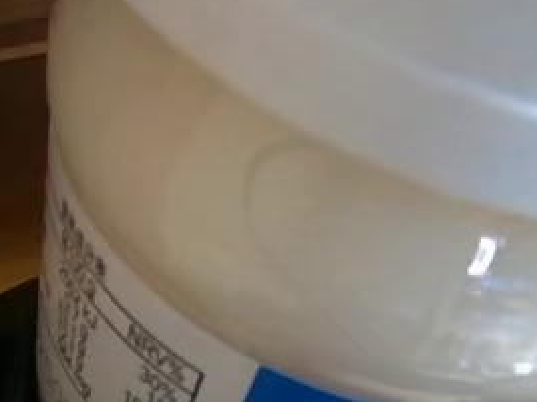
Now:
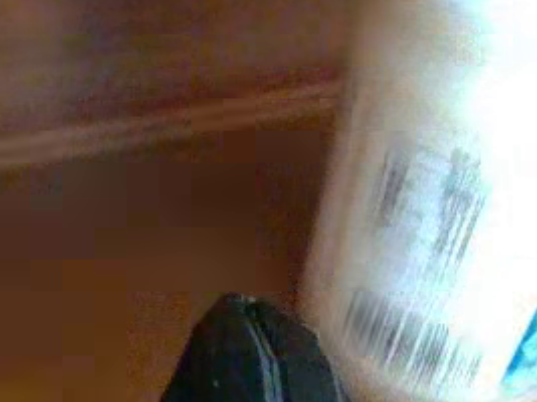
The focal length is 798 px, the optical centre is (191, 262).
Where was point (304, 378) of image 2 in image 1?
on the gripper
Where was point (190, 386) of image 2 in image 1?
on the gripper
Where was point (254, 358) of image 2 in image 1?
on the gripper
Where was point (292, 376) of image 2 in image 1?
on the gripper
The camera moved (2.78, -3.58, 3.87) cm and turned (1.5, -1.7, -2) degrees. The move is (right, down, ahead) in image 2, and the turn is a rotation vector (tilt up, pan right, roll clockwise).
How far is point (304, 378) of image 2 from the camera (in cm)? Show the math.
Same point in image 1: it moves with the camera, so can't triangulate
Depth by eye ≈ 8.6 cm
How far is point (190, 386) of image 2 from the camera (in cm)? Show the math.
Same point in image 1: it moves with the camera, so can't triangulate
Depth by eye ≈ 8.9 cm
